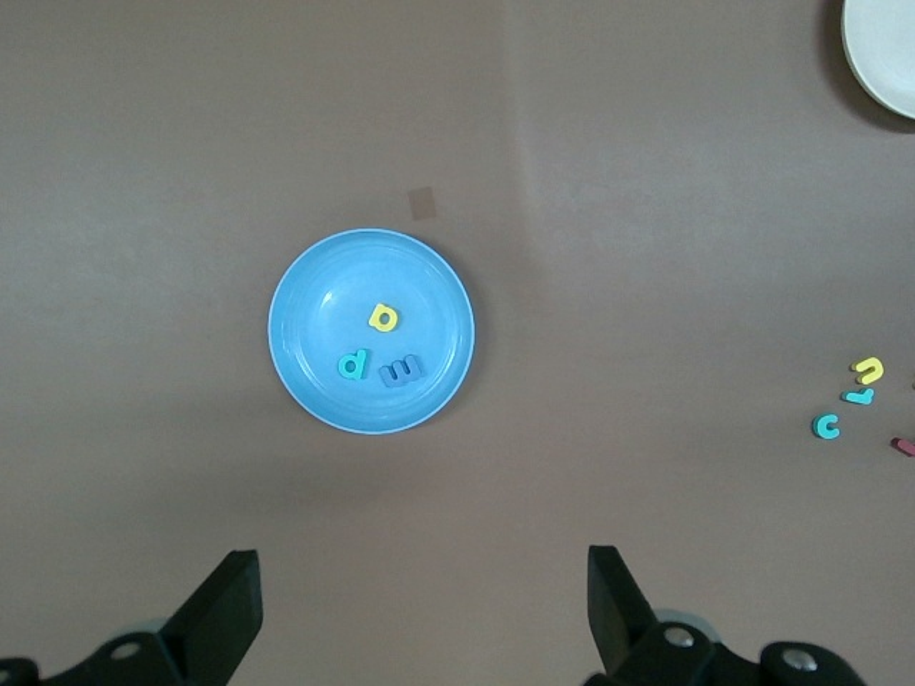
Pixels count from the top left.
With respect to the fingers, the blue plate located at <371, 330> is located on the left.
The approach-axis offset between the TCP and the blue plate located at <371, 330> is 0.392m.
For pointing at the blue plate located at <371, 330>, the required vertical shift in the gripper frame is up.
